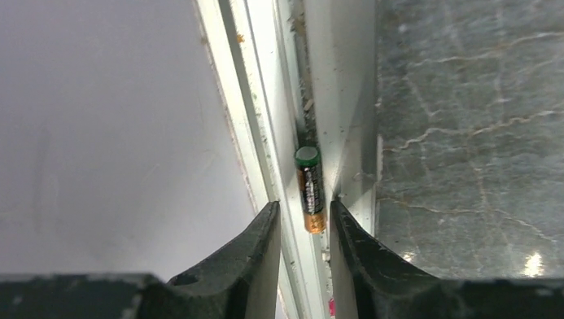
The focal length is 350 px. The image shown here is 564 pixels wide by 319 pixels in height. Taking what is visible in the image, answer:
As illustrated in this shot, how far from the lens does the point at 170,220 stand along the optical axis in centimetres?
15.2

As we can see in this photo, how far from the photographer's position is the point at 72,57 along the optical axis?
103mm

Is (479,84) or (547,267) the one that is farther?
(547,267)

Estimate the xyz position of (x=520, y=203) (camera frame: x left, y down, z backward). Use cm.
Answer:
(-6.6, 1.2, -9.1)

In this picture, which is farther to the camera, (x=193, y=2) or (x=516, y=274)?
(x=193, y=2)

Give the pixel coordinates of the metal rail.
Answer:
(264, 88)

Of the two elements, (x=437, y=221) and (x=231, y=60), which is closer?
(x=437, y=221)

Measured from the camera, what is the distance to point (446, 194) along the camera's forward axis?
99mm

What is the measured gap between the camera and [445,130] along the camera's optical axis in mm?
86

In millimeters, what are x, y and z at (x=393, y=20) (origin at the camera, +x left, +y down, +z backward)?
(-24, -30, -74)

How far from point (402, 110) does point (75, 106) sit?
0.092 m

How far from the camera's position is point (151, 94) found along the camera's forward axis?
0.132 m

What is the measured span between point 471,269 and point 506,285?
0.099 meters

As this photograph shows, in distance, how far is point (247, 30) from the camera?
149 millimetres

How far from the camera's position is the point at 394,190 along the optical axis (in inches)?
4.16

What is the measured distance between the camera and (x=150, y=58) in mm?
129
